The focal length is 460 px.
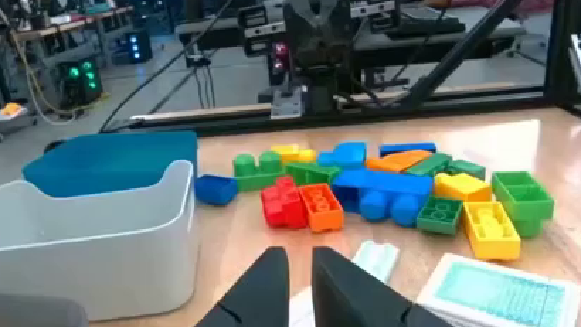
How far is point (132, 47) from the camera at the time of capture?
13.515ft

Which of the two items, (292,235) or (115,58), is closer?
(292,235)

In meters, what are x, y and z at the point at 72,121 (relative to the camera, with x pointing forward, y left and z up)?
(3.438, 1.693, 0.332)

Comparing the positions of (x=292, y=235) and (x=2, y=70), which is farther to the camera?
(x=2, y=70)

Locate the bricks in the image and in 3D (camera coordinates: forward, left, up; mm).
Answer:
[390, 184], at (474, -99, -22)

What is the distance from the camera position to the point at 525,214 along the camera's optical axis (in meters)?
0.408

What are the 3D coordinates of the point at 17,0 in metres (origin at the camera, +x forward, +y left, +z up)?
(3.144, 1.950, 1.166)

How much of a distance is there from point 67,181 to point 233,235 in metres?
0.212

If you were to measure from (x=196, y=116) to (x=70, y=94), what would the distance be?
3148 millimetres

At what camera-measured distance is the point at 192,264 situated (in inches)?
14.62

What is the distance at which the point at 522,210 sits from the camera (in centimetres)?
40.8

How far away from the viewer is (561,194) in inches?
19.11

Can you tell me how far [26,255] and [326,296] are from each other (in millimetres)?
292

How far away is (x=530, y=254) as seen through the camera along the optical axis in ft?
1.305

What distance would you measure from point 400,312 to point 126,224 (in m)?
0.433

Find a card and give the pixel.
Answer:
[499,297]

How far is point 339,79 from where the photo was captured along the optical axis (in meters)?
0.796

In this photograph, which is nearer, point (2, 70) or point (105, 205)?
point (105, 205)

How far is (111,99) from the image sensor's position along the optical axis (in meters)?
3.686
